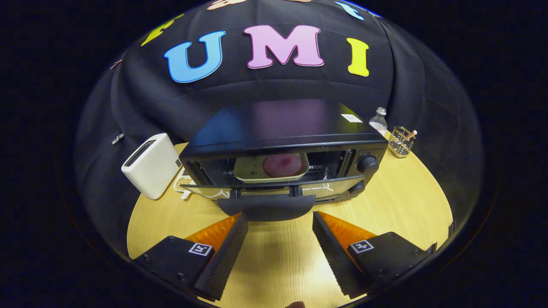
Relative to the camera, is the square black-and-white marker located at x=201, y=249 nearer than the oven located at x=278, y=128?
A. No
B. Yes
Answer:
B
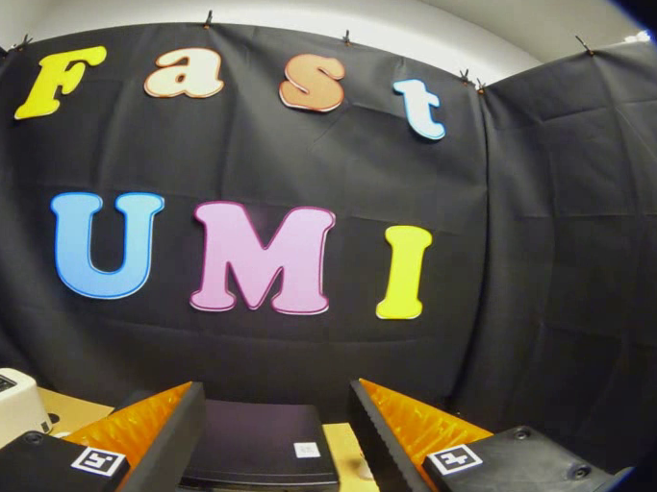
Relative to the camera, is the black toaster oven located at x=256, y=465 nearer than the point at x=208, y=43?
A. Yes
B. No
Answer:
A
